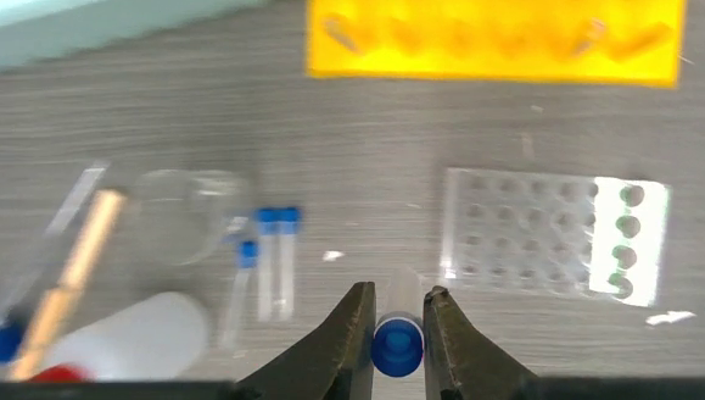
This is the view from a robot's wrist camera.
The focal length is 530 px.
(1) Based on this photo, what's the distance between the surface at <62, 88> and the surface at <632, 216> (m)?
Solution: 0.411 metres
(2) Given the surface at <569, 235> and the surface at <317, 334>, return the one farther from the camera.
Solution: the surface at <569, 235>
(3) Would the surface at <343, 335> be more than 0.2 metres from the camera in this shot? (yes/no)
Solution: no
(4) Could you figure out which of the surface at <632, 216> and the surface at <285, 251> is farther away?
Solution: the surface at <285, 251>
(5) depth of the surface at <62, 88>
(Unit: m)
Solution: 0.409 metres
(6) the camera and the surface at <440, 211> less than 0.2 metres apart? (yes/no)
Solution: no
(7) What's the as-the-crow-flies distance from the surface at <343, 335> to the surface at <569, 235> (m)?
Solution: 0.277 metres
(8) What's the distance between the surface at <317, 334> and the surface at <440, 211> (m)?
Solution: 0.261 metres
